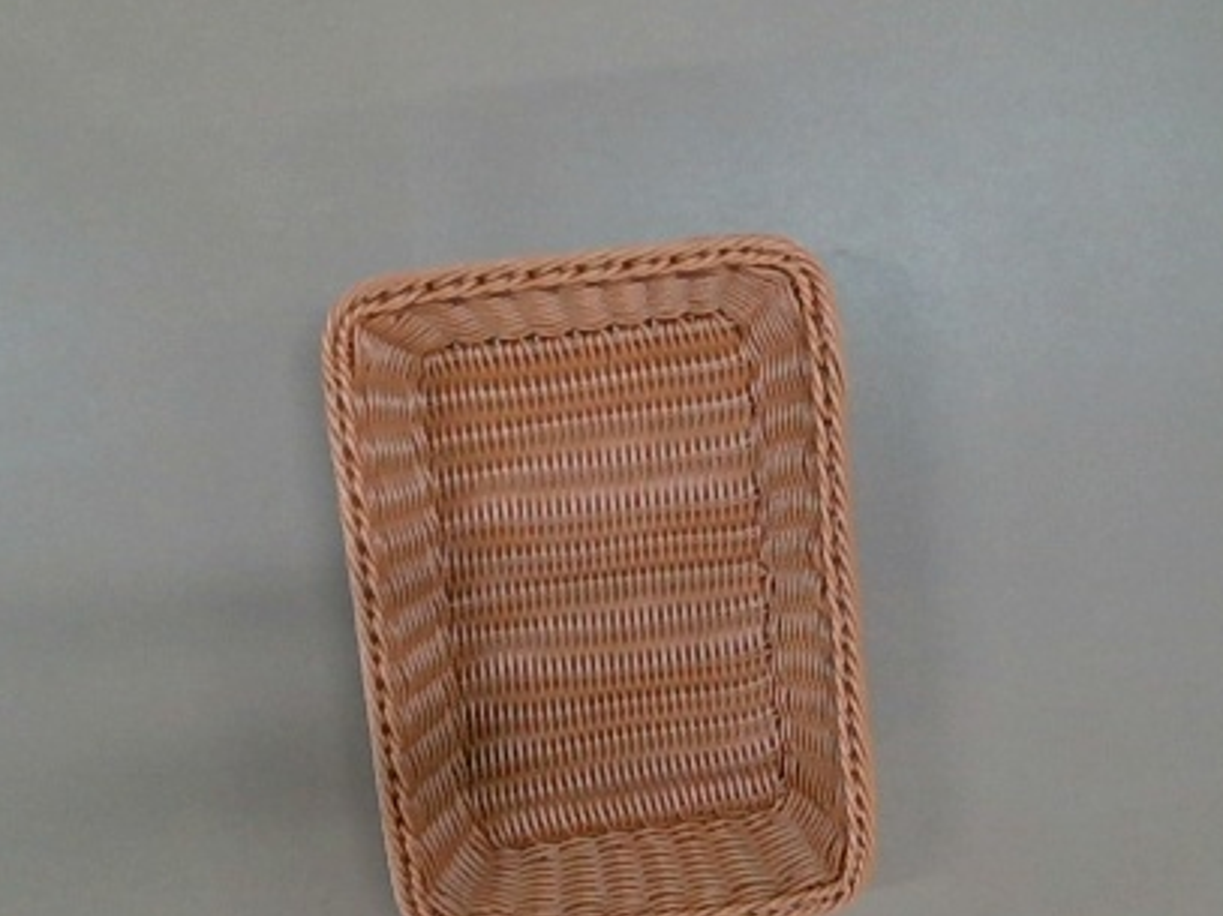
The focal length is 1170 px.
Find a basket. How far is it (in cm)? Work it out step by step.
Pixel: (593, 479)
Opposite edges: (358, 626), (854, 567)
Apparent span = sqrt((854 - 358)**2 + (626 - 567)**2) = 499 px
Physical span ~ 24.2 cm
Distance = focal length * physical span / apparent span = 1170 * 24.2 / 499 = 56.7 cm
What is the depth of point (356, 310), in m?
0.550
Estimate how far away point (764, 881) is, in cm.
60.2
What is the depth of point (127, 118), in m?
0.593
